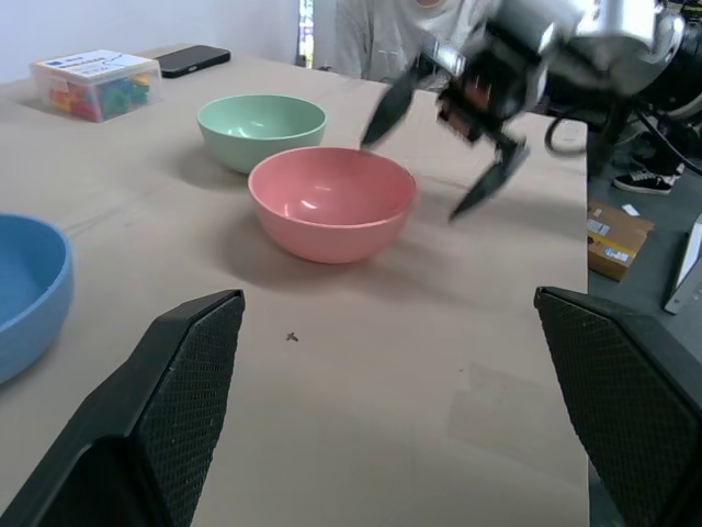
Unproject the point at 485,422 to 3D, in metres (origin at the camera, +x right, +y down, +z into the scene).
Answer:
(0.079, 0.092, 0.253)

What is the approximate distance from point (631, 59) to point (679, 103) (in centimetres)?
6.9

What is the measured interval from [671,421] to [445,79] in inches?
12.30

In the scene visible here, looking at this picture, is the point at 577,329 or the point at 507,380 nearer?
the point at 577,329

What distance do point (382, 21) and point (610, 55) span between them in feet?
2.738

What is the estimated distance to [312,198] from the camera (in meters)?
0.403

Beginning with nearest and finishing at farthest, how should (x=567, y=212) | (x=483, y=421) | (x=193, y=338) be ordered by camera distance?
(x=193, y=338) → (x=483, y=421) → (x=567, y=212)

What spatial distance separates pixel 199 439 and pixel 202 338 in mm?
17

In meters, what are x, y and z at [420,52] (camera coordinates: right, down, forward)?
(0.052, -0.160, 0.322)

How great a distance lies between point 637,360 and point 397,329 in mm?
239

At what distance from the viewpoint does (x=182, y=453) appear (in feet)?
0.218

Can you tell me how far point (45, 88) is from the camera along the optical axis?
0.569 meters

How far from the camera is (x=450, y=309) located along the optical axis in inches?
12.73

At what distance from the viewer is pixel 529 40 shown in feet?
0.922

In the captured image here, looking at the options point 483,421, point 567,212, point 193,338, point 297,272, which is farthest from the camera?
point 567,212

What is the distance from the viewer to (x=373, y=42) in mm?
1047

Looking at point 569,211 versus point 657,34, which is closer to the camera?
point 657,34

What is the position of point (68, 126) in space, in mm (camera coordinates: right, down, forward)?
(-357, -176, 542)

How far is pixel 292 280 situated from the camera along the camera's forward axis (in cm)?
33.4

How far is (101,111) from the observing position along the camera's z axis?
55.7cm

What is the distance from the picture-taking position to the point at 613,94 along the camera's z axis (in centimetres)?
35.4

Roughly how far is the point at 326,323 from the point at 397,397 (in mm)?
73

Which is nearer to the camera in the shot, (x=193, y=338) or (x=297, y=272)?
(x=193, y=338)
